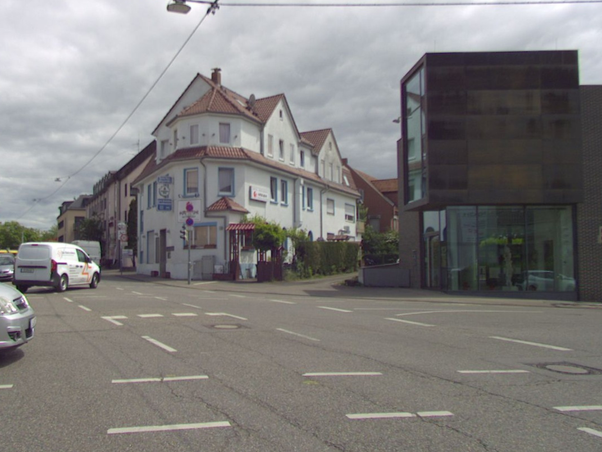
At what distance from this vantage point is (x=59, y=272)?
18.8m

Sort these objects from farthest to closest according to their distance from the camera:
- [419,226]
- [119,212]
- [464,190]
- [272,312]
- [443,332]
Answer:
1. [119,212]
2. [419,226]
3. [464,190]
4. [272,312]
5. [443,332]

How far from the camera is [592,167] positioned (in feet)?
84.0

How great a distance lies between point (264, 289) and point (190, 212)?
6235 millimetres

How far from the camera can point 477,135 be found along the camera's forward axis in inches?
966

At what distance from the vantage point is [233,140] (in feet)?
116

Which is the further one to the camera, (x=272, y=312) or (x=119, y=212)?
(x=119, y=212)

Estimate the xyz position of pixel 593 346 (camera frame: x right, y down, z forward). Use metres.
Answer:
(4.47, 1.82, 9.70)

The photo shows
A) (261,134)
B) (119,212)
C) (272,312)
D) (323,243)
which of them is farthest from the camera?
(119,212)

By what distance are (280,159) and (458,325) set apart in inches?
1166

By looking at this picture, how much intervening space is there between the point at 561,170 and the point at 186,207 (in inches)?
782

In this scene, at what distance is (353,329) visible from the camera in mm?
10726

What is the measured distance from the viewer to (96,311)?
1287 centimetres

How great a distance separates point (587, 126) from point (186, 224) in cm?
2102

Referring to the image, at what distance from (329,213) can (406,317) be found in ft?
117

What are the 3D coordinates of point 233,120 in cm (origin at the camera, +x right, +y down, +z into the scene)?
(-430, -647, 3532)

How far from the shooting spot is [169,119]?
128ft

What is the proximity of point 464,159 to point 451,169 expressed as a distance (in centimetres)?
67

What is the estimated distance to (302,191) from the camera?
43664 mm

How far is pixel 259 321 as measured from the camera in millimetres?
11613

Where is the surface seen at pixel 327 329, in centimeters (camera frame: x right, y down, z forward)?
(45, 185, 1057)

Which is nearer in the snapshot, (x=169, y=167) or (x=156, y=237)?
(x=169, y=167)

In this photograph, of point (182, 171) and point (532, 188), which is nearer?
point (532, 188)
